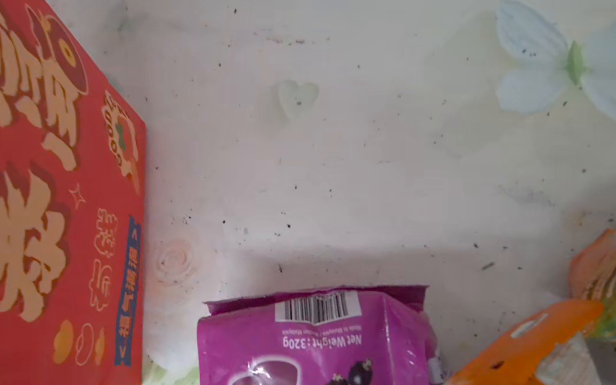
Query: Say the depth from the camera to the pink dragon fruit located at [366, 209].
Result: pink dragon fruit not found
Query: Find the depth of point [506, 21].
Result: 33.5 centimeters
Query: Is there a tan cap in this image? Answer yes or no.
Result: no
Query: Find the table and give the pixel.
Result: [362, 109]
